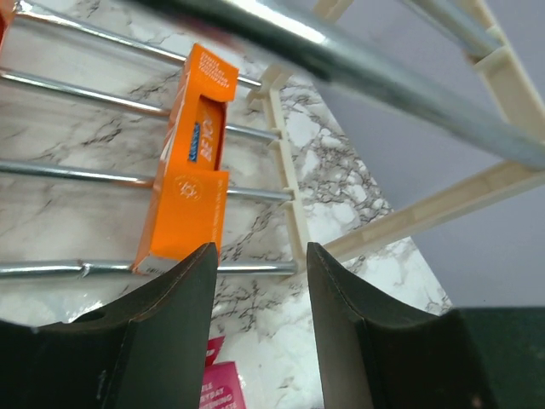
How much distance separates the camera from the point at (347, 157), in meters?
About 0.396 m.

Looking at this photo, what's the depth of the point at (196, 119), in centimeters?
Approximately 20.7 cm.

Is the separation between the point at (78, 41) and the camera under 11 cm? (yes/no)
no

